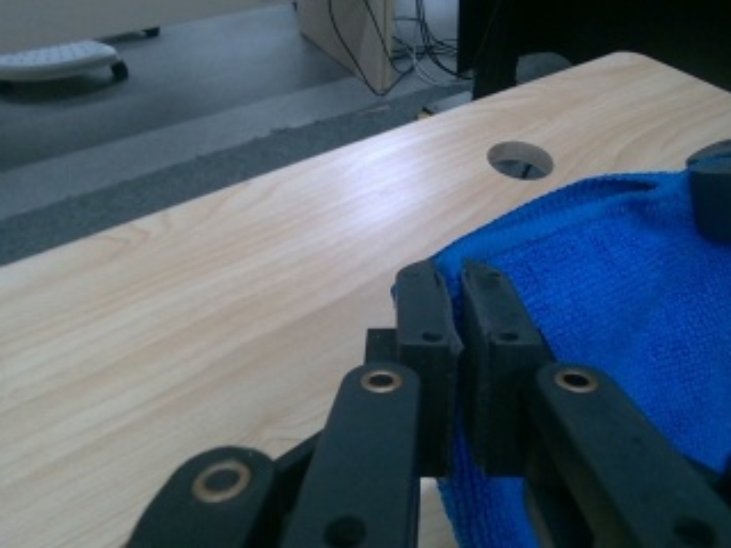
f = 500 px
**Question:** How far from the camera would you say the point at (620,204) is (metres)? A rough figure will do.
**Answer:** 0.13

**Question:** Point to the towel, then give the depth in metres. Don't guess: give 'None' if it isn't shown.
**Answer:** (668,320), 0.13 meters

